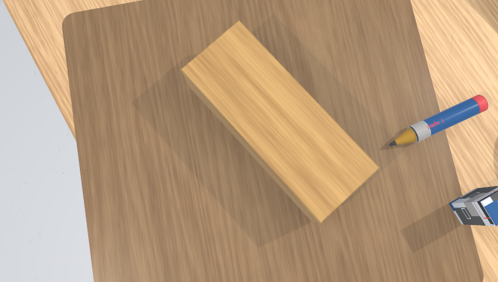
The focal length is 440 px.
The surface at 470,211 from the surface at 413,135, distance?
Approximately 7.8 cm
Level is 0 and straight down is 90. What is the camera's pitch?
Approximately 81°
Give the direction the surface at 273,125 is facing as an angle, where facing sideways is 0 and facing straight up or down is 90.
Approximately 90°
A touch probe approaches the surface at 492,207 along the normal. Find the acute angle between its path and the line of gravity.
Approximately 0°
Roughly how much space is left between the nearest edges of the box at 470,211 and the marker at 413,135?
Approximately 5.9 cm
